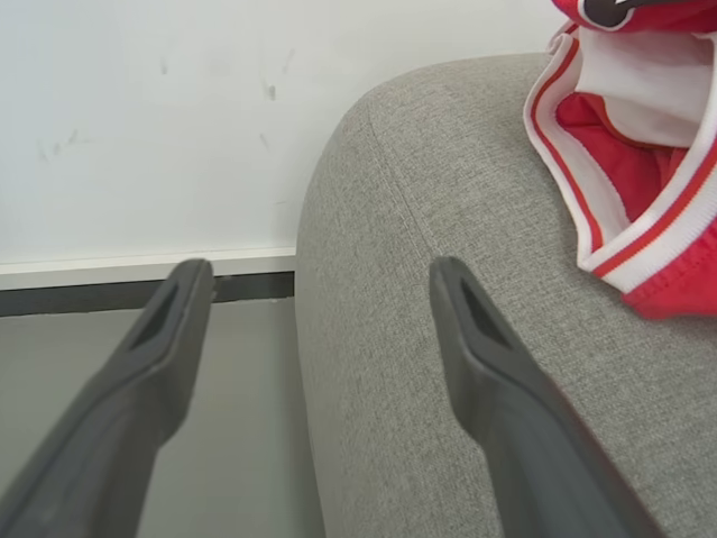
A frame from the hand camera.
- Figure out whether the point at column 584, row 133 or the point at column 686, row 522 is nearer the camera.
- In the comparison between the point at column 686, row 522 and the point at column 584, row 133, the closer to the camera is the point at column 686, row 522.
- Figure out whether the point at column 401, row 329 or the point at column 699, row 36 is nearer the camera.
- In the comparison between the point at column 699, row 36 and the point at column 401, row 329, the closer to the camera is the point at column 699, row 36.
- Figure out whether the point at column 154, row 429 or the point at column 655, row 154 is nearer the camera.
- In the comparison between the point at column 655, row 154 and the point at column 154, row 429, the closer to the camera is the point at column 154, row 429.
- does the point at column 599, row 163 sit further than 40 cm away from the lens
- No.
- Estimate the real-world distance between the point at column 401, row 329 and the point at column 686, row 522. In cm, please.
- A string stretched from the point at column 401, row 329 to the point at column 686, row 522 would measure 11.2 cm.
